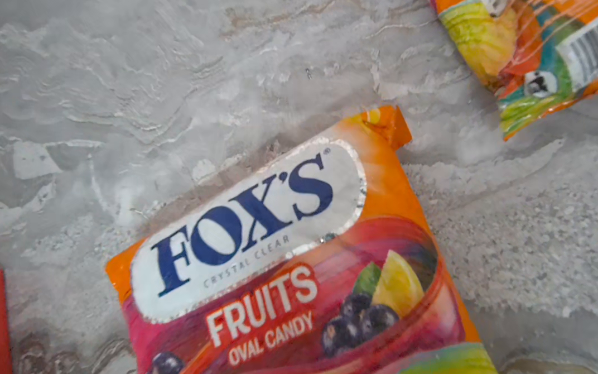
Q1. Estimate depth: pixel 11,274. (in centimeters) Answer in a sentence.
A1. The distance between the lens and pixel 11,274 is 22.1 cm.

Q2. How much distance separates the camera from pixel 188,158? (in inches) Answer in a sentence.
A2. The distance from the camera to pixel 188,158 is 7.4 in.

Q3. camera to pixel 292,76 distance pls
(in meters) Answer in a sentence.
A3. Along the camera's viewing axis, pixel 292,76 is 0.174 m out.

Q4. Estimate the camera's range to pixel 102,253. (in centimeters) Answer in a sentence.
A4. In camera coordinates, pixel 102,253 has a depth of 19.9 cm.

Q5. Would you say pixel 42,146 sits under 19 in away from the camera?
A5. yes

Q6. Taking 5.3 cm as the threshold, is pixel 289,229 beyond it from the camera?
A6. yes

